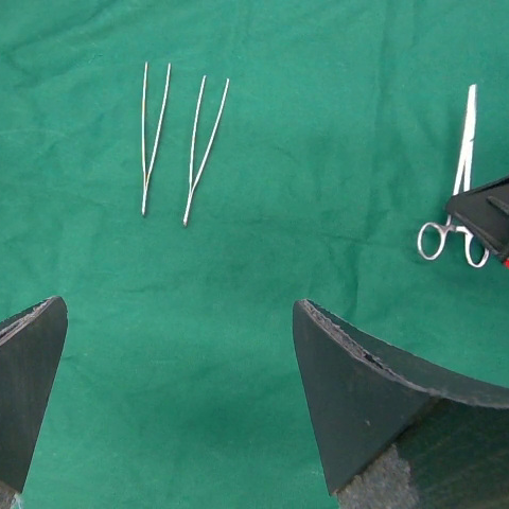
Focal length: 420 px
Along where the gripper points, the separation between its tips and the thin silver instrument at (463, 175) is 0.191 metres.
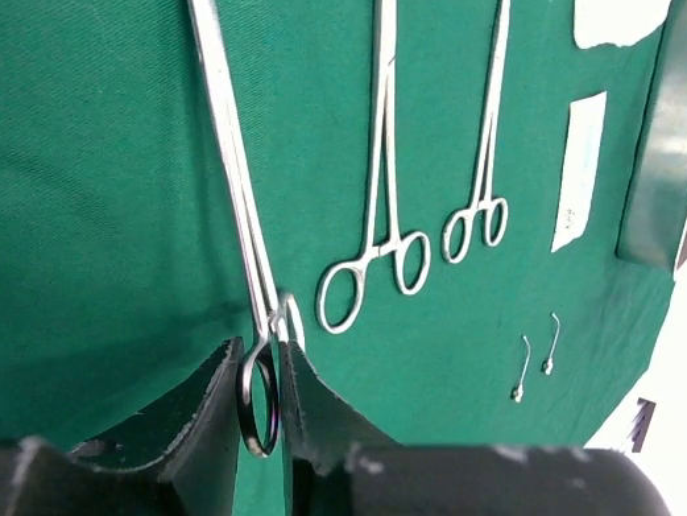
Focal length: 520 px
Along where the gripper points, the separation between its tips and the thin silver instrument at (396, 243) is 0.068 metres.
